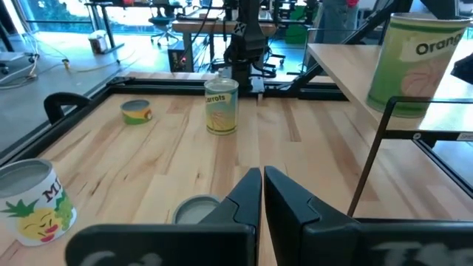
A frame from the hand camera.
(1) With +z pointing forward from the camera, does the pineapple can near (38,213) have the greater z coordinate compared with the yellow-green can near (220,86)?
1: no
2: yes
Solution: 1
(2) To start with the leftmost of the two items in the image, which should the arm pick up, the pineapple can near (38,213) or the yellow-green can near (220,86)?
1: the yellow-green can
2: the pineapple can
Solution: 2
(3) To give the pineapple can near (38,213) more sideways clearance from the yellow-green can near (220,86), which way should the pineapple can near (38,213) be slid in the image, right or left?
1: right
2: left
Solution: 2
